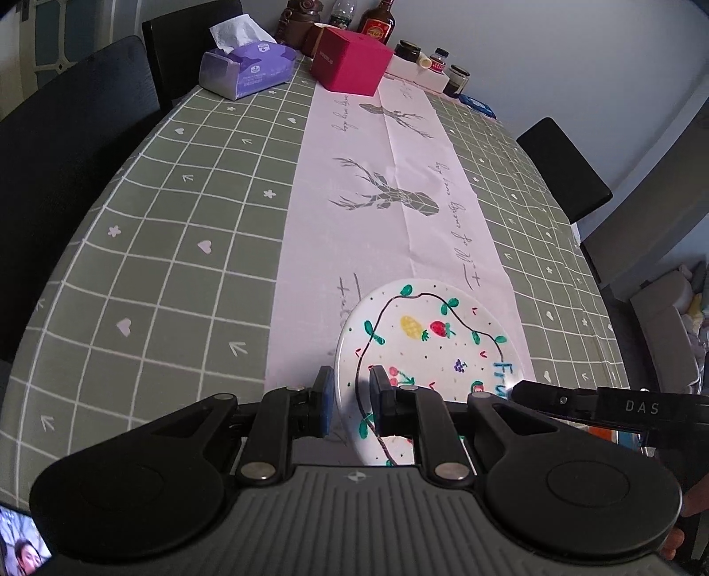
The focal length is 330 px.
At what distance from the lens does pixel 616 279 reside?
201.5cm

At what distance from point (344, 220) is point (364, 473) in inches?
13.19

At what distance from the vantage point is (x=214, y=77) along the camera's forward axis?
425 mm

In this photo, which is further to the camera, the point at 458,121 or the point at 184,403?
the point at 458,121

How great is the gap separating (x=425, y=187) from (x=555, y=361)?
0.312m

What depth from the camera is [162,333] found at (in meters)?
0.231

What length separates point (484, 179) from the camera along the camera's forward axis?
1.910ft

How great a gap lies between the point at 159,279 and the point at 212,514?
0.260 metres

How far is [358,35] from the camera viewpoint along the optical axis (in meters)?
0.550

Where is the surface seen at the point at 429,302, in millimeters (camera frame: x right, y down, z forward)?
(48, 4, 211)

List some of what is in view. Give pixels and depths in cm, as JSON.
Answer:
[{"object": "pale pink deer-print runner", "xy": [390, 208], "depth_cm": 41.2}, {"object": "green checked tablecloth", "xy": [177, 248], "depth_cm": 27.6}]

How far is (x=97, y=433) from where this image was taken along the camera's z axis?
16.9cm

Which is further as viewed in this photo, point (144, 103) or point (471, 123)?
point (471, 123)

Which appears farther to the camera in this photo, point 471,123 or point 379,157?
point 471,123

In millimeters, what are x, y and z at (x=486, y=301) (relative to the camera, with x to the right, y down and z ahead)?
(159, 6, 381)

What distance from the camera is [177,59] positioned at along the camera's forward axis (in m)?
0.403

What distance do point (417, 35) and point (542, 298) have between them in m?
0.856

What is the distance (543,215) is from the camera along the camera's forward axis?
23.06 inches
